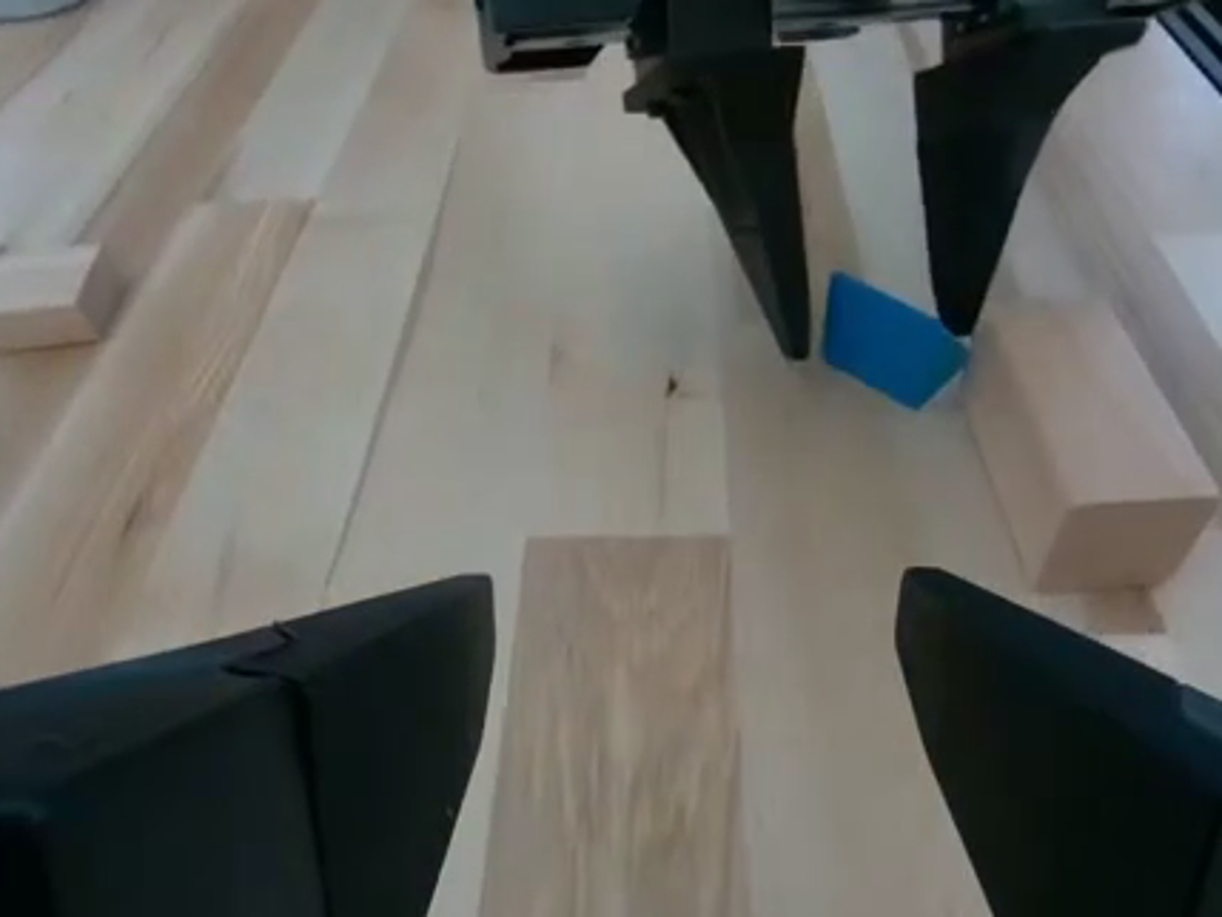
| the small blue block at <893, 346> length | 3.4 centimeters |
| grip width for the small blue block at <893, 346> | 2.2 centimeters |
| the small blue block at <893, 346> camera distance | 23.0 centimeters |
